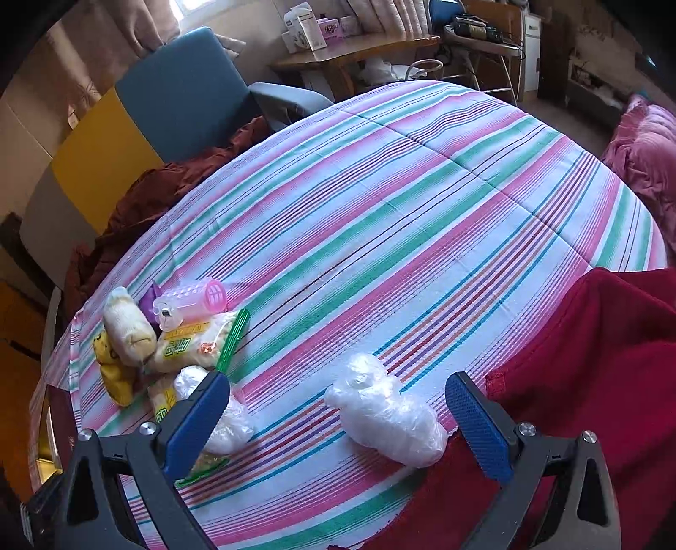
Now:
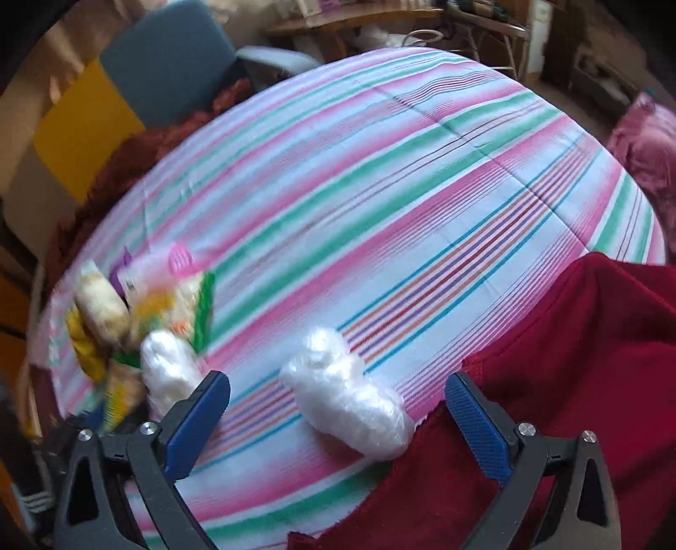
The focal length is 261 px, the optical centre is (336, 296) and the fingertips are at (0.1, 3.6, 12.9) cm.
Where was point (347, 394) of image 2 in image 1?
[390, 409]
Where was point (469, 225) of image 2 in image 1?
[484, 255]
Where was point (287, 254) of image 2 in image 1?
[321, 289]
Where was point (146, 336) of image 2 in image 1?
[181, 370]
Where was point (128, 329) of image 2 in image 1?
[154, 350]
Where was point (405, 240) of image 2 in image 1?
[428, 272]
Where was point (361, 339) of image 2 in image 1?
[395, 363]
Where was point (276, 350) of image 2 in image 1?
[315, 376]
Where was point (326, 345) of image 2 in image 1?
[368, 368]
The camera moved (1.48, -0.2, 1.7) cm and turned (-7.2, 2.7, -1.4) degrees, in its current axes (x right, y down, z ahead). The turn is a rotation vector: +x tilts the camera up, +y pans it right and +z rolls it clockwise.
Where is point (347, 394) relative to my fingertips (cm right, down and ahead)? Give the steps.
In image 1: (390, 409)
Lens distortion: too large to triangulate
Estimated depth ≈ 10.9 cm
Right of the camera ≈ 0.5 cm
Down from the camera ≈ 4.3 cm
Offset = (right, down, depth) - fingertips = (0.5, 4.3, 10.9) - (0.1, 3.6, 12.9) = (0.4, 0.7, -2.0) cm
Would the fingertips close on that exact spot? yes
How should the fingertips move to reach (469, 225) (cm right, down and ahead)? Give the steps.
In image 1: (484, 255)
Lens distortion: too large to triangulate
Estimated depth ≈ 16.3 cm
Right of the camera ≈ 9.4 cm
Down from the camera ≈ -5.1 cm
Offset = (right, down, depth) - fingertips = (9.4, -5.1, 16.3) - (0.1, 3.6, 12.9) = (9.3, -8.7, 3.4) cm
Would the fingertips close on that exact spot? no
